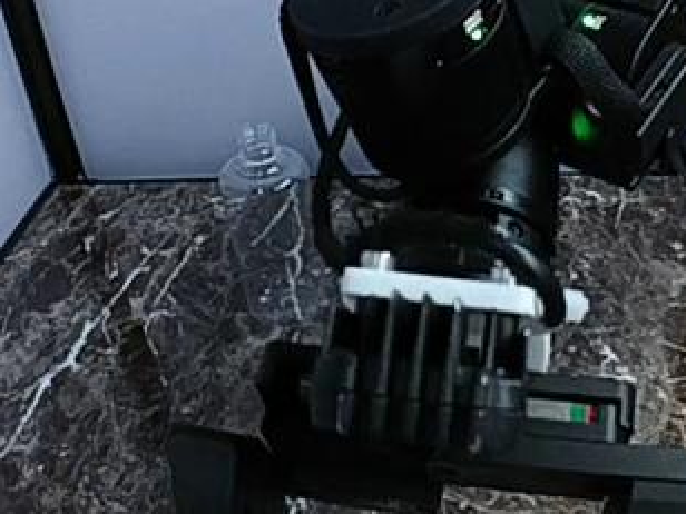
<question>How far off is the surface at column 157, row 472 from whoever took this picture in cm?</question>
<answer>53.0 cm.</answer>
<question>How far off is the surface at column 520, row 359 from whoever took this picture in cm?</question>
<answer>12.5 cm.</answer>
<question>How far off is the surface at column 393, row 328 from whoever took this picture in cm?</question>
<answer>12.2 cm.</answer>
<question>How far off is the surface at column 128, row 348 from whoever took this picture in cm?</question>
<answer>63.7 cm.</answer>
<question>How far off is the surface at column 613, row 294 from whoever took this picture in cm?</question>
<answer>62.0 cm.</answer>
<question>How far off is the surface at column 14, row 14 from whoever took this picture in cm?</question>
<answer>80.0 cm.</answer>
